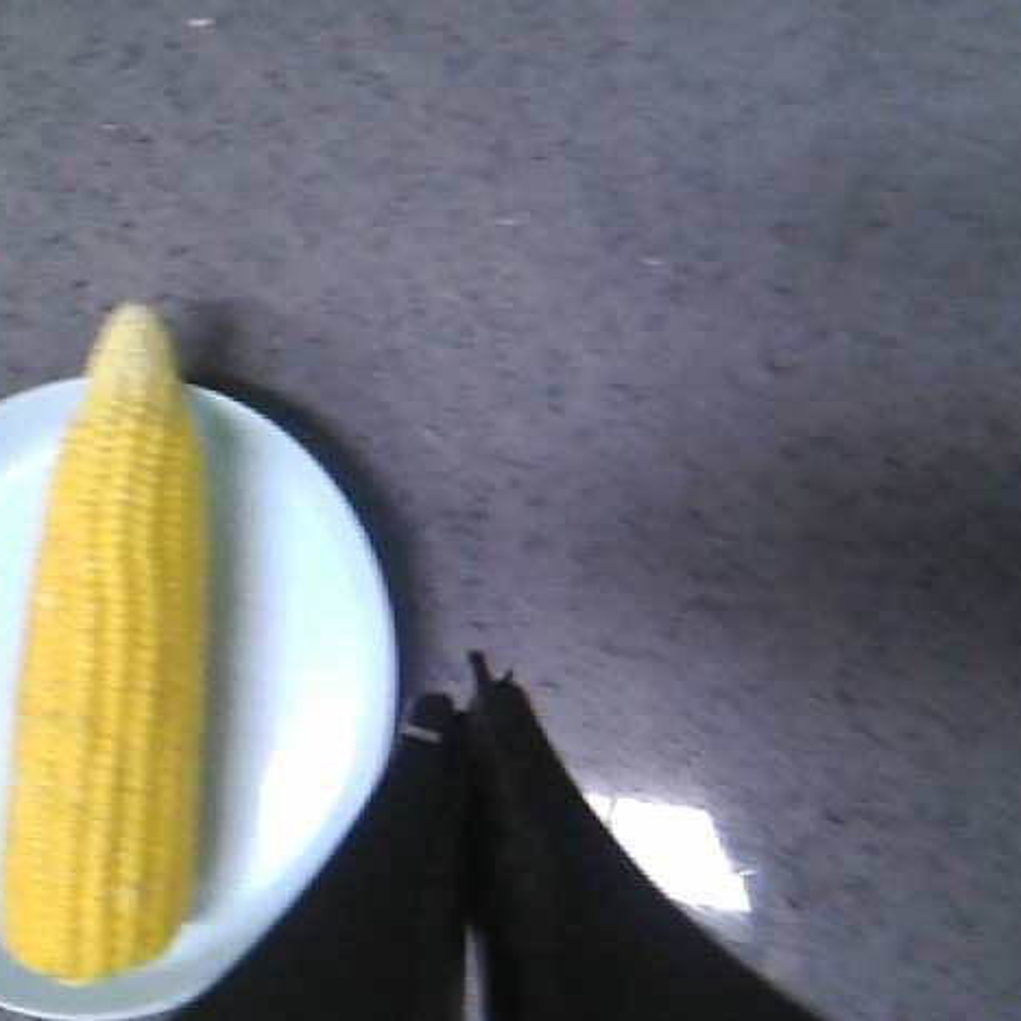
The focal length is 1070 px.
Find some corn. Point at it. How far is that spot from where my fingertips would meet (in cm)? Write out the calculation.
Where the fingertips would meet: at (480, 775), depth ≈ 11.7 cm
Corn: at (107, 718), depth ≈ 28.1 cm
Forward = object depth - fingertip depth = 28.1 - 11.7 = 16.4 cm
Right of the fingertips ≈ -9.3 cm
Down from the fingertips ≈ 3.0 cm
Total distance = sqrt(forward^2 + right^2 + down^2) = sqrt(16.4^2 + (-9.3)^2 + 3.0^2) = 19.1 cm
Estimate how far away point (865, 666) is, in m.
0.284
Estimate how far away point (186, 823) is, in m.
0.295
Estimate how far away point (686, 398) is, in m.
0.303
